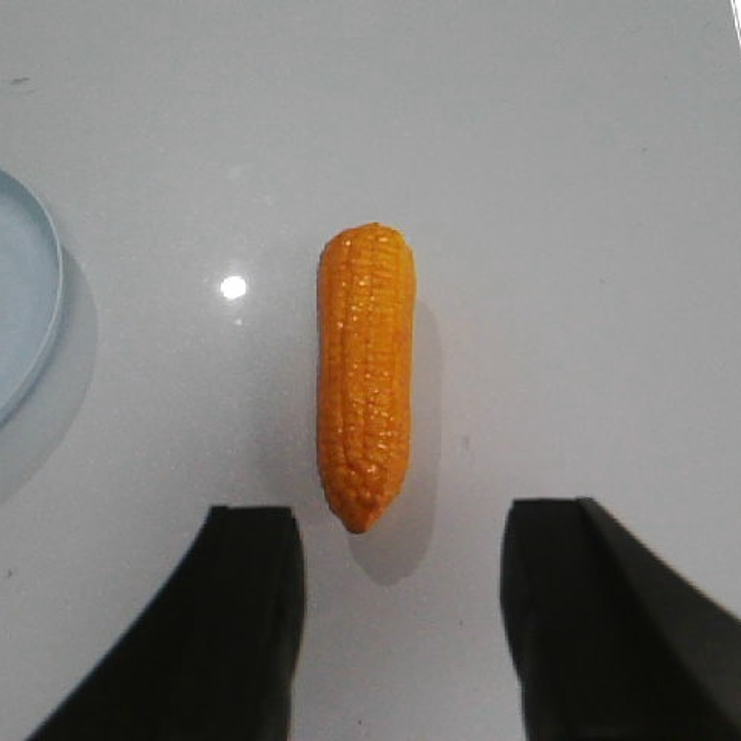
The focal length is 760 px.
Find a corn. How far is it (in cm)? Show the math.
Position in the image: (365, 375)
Edge pixels: (366, 224), (366, 533)
Span in pixels = 533 - 224 = 309 px
Real span: about 13.4 cm
Depth = focal length * real span / span in pixels = 760 * 13.4 / 309 = 33.0 cm
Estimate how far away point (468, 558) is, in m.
0.317
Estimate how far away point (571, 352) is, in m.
0.354
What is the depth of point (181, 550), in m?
0.323
